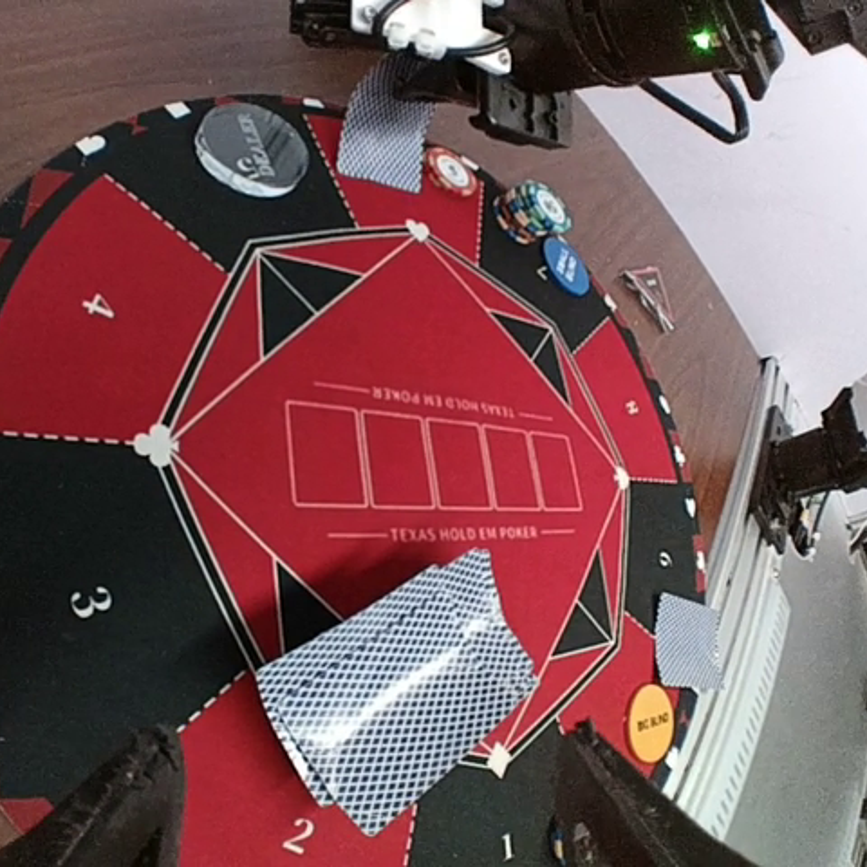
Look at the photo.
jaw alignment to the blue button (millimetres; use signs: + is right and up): 140, 35
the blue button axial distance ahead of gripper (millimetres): 372
